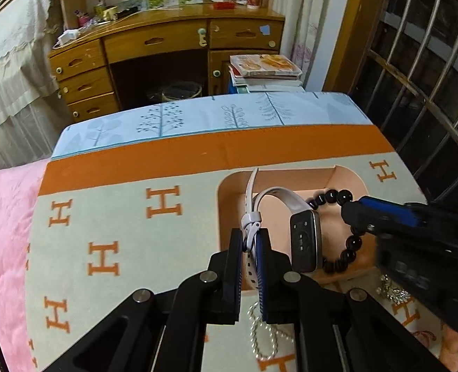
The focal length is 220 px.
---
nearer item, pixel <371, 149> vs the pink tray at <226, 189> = the pink tray at <226, 189>
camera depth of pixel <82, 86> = 83 centimetres
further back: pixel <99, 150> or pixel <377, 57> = pixel <377, 57>
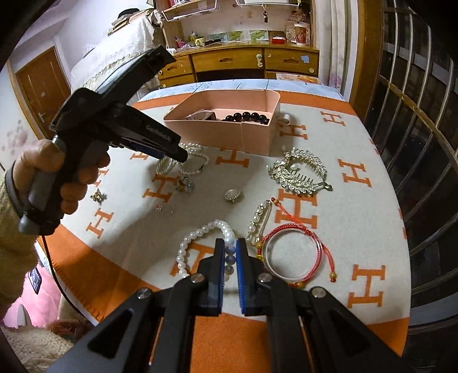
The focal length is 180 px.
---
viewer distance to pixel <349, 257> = 14 centimetres
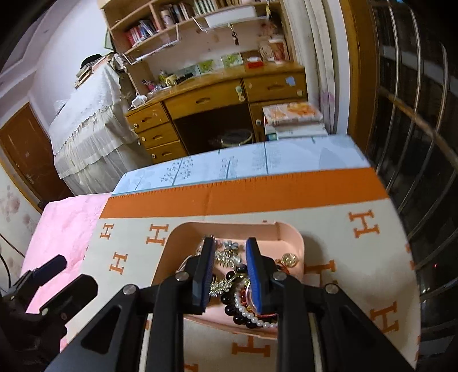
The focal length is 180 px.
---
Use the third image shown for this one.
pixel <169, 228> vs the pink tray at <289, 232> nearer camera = the pink tray at <289, 232>
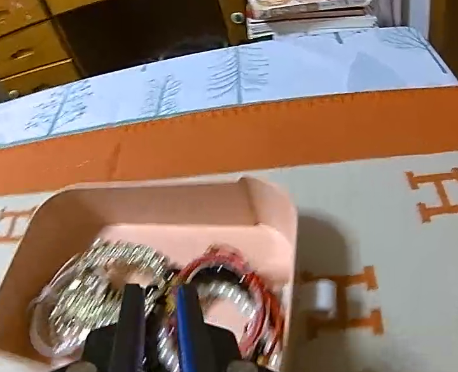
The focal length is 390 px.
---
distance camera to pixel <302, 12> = 69 centimetres
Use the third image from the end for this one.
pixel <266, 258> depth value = 15 centimetres
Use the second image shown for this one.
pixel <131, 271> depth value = 16 centimetres
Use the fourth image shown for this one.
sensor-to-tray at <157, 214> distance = 26 centimetres
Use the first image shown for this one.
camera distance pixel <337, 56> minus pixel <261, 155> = 36 centimetres
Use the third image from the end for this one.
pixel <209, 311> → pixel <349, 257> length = 15 centimetres
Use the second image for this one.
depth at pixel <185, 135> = 26 centimetres
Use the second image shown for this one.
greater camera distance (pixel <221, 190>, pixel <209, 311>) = pixel <221, 190>
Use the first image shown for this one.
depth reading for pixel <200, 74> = 118 centimetres
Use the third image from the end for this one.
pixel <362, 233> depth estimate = 15 centimetres
